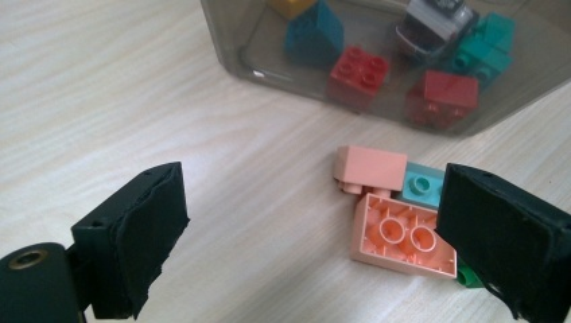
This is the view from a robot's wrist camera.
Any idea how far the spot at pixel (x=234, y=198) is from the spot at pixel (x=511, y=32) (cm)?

15.6

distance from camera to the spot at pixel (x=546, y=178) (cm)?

19.5

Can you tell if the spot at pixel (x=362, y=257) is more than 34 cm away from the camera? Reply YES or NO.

NO

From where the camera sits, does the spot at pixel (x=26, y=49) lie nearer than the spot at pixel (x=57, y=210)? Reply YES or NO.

NO

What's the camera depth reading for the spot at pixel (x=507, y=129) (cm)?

21.0

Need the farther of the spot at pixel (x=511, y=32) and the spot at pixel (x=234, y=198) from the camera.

spot at pixel (x=234, y=198)

